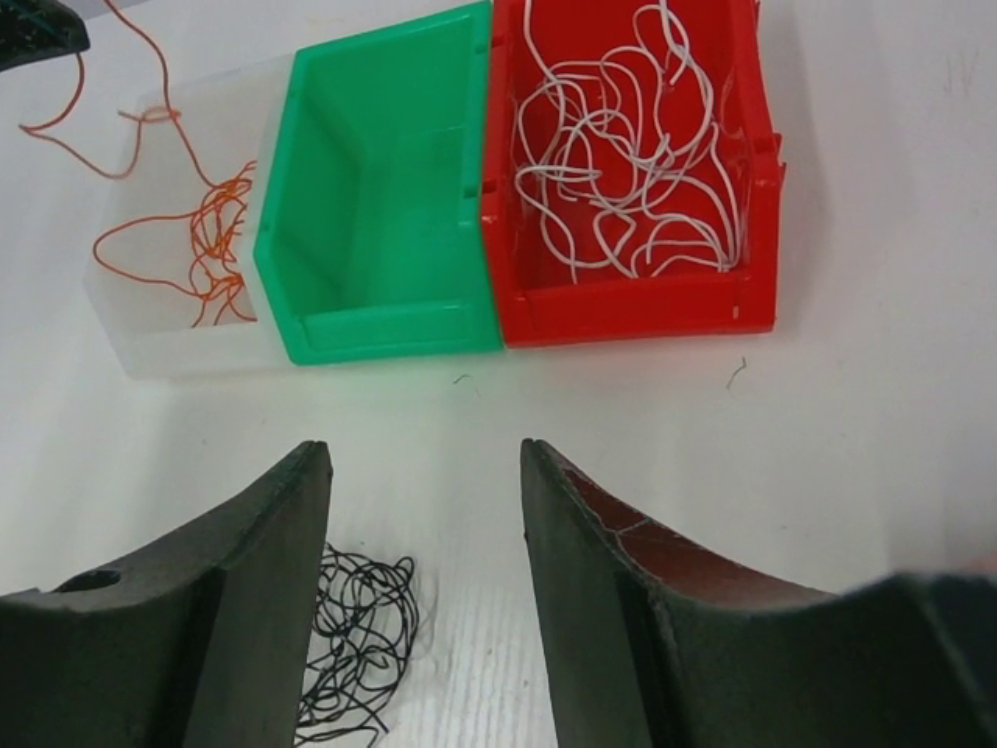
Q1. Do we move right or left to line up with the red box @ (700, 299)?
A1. right

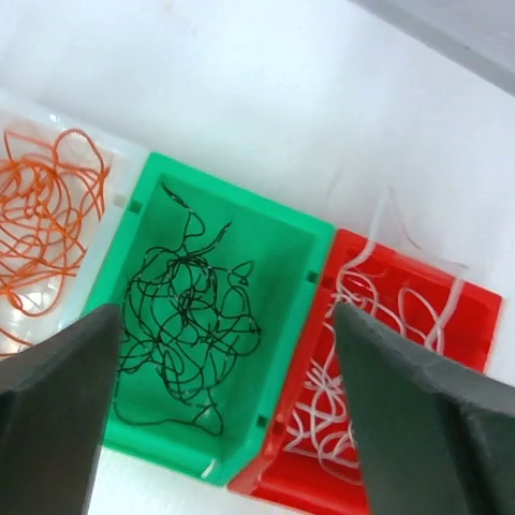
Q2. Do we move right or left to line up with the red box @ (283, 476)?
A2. right

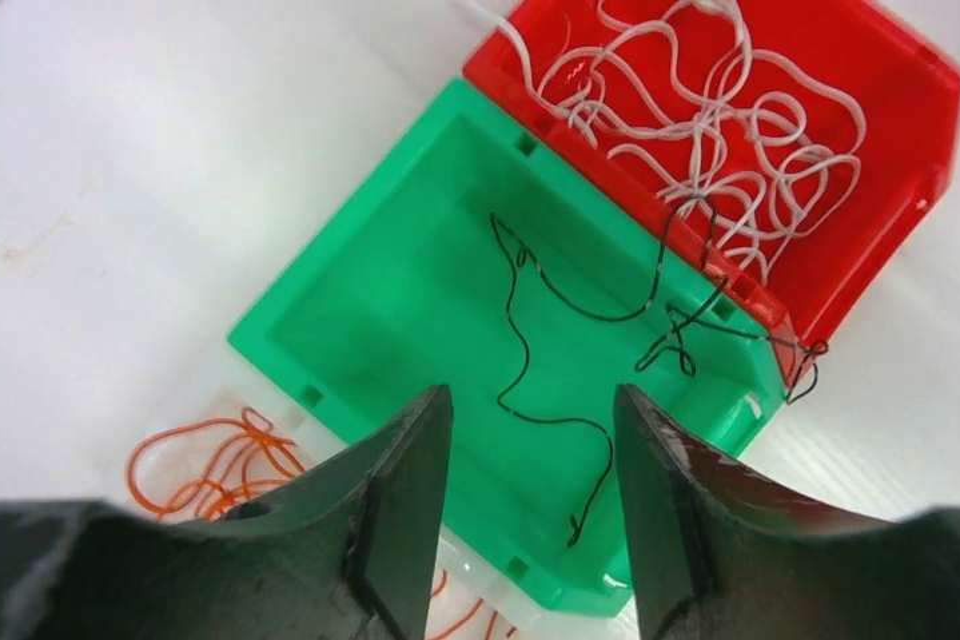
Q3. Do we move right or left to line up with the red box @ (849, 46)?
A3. right

